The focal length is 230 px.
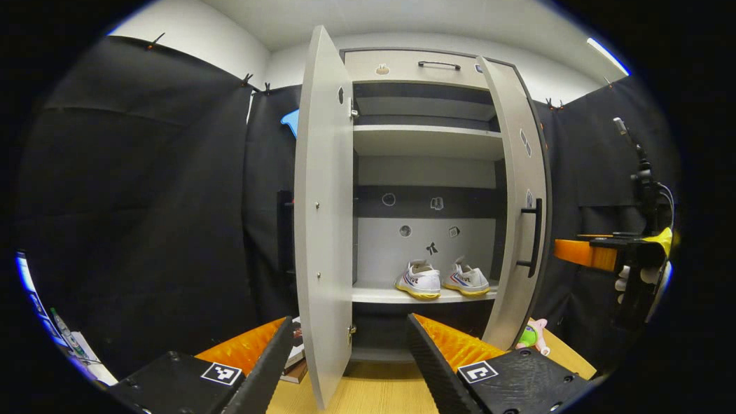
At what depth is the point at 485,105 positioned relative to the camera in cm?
54.2

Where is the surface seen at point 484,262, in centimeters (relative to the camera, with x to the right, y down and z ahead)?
(42.7, 21.9, 71.0)

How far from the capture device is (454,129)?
46.1cm

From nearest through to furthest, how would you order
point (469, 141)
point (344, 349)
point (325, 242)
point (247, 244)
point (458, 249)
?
point (325, 242)
point (344, 349)
point (469, 141)
point (458, 249)
point (247, 244)

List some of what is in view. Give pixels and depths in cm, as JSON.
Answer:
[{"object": "top drawer", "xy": [426, 73], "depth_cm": 45.8}]

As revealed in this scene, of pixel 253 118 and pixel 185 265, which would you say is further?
pixel 253 118

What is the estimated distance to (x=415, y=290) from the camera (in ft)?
1.518

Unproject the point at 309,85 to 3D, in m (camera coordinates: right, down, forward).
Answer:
(-0.068, -0.171, 0.232)

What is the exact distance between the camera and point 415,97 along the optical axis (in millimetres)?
552

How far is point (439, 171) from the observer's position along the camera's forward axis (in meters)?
0.722

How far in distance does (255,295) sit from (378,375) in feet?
2.584

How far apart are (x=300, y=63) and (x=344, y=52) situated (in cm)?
136.9

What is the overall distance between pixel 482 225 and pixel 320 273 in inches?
25.21

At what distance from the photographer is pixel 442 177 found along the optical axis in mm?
722

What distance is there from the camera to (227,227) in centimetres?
83.2

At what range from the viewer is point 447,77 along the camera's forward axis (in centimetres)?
45.2

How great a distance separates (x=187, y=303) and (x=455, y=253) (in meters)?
1.047

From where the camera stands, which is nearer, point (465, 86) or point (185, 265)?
point (465, 86)
